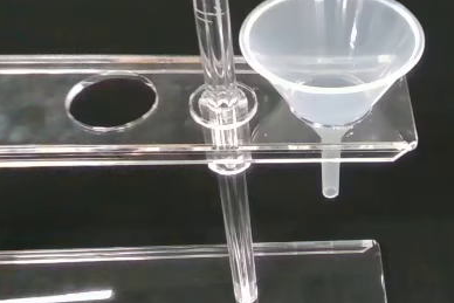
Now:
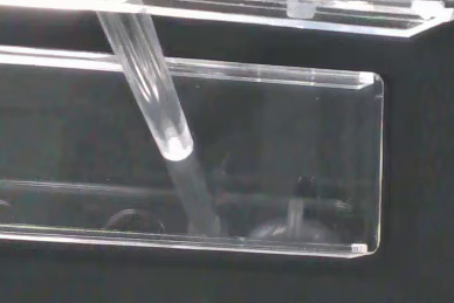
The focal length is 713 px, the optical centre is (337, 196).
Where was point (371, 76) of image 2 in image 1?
[371, 242]
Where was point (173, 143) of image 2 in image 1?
[245, 290]
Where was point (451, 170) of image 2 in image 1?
[432, 294]
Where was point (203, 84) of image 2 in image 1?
[259, 259]
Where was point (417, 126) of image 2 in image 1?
[405, 270]
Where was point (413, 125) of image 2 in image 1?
[402, 270]
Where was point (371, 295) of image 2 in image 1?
out of view
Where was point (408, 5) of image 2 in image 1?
[390, 144]
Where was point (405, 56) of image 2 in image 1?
[390, 229]
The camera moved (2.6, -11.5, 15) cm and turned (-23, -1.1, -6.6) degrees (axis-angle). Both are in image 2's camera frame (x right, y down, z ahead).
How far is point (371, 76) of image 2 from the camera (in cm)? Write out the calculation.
Match in image 1: (371, 242)
Lens distortion: small
Corrected for the turn = (371, 242) rotated by (23, 1.1, 6.6) degrees = (399, -48)
Disparity in y = -48 − 76 = -124 px
Pixels from centre = -48 − 196 = -244 px
Depth = (focal length × move down − pixels from centre × move ahead) / disparity = (713 × (-11.5) − (-244) × 15) / (-124) = (-8199.5 − (-3660)) / (-124) = -4539.5 / (-124) = 36.6 cm
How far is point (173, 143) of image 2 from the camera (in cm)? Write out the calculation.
Match in image 1: (245, 290)
Lens distortion: small
Corrected for the turn = (245, 290) rotated by (23, 1.1, 6.6) degrees = (263, -12)
Disparity in y = -12 − 143 = -155 px
Pixels from centre = -12 − 196 = -208 px
Depth = (focal length × move down − pixels from centre × move ahead) / disparity = (713 × (-11.5) − (-208) × 15) / (-155) = (-8199.5 − (-3120)) / (-155) = -5079.5 / (-155) = 32.8 cm
